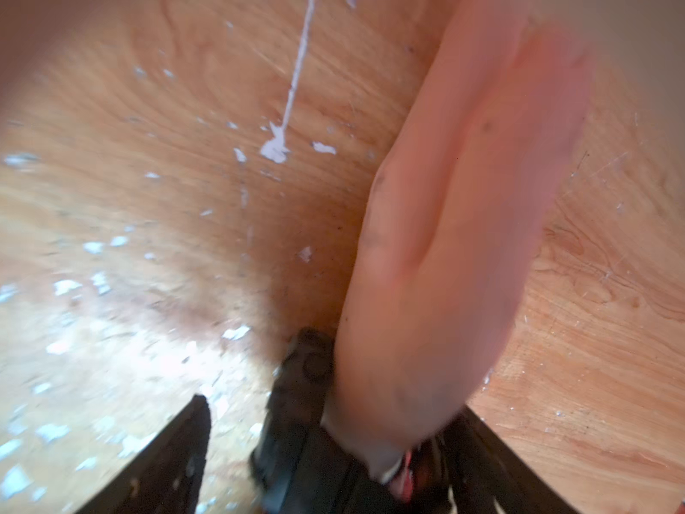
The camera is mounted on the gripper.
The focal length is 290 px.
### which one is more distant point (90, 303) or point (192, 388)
point (192, 388)

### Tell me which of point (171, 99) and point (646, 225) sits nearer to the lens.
point (171, 99)

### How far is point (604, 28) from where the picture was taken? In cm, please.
16.0 cm

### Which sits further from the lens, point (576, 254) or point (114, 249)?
point (576, 254)

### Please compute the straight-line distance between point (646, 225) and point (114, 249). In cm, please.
31.7 cm

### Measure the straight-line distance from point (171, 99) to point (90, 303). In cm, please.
7.8 cm

